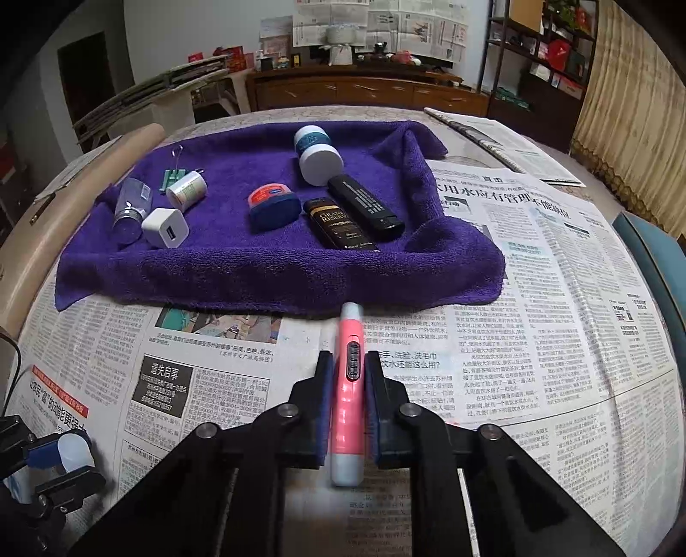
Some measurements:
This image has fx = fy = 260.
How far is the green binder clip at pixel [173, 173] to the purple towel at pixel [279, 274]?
Roughly 0.217 m.
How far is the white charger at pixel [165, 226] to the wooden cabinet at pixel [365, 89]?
Roughly 1.969 m.
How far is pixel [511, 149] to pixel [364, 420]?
Roughly 0.440 m.
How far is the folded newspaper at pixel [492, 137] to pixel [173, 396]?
Roughly 0.527 m.
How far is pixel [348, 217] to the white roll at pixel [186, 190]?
Roughly 0.148 m.
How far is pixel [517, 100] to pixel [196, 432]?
Roughly 2.609 m.
